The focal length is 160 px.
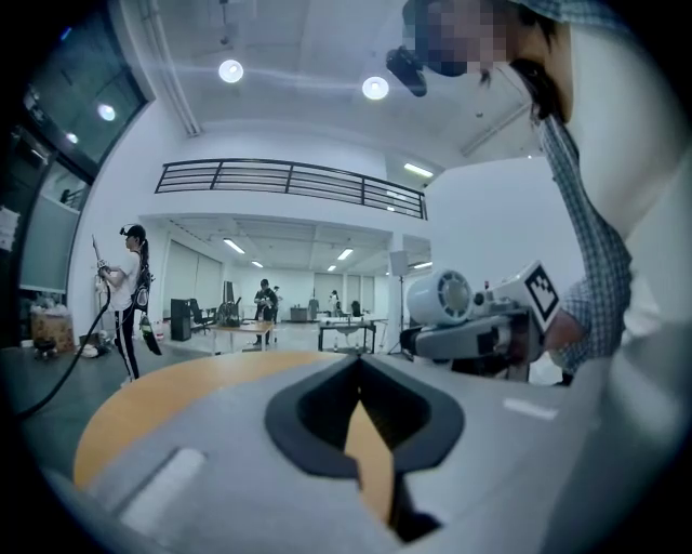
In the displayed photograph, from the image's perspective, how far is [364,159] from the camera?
3.018m

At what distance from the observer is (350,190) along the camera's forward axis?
2.755 m

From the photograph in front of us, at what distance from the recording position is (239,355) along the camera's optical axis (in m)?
0.602

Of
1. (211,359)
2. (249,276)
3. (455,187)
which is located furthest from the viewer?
(249,276)

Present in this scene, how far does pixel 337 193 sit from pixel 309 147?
1.221 metres

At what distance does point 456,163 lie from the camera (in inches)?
137.72

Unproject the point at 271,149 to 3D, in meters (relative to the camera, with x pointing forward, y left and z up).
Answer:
(2.419, 1.404, 2.363)

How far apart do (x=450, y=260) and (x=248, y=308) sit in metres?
5.879

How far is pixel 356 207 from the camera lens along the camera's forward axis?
8.200 ft

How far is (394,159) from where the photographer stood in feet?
12.363

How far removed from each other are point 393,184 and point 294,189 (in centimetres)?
183.3

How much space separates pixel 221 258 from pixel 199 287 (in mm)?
1343

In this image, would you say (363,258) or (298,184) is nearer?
(298,184)

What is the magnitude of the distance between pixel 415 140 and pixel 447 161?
108.7cm

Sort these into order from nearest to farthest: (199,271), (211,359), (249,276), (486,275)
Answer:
(211,359)
(486,275)
(199,271)
(249,276)

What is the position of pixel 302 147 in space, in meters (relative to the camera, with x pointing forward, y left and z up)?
(2.609, 0.873, 2.498)

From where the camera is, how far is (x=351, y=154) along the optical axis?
2.930 metres

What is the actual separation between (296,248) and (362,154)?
8.929 feet

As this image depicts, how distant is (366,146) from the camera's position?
3009 mm

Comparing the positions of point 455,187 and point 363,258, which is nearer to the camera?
point 455,187

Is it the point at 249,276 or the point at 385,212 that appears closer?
the point at 385,212

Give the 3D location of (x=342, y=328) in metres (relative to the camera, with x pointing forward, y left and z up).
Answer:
(2.365, 0.076, -0.779)

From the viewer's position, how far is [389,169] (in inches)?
156.48
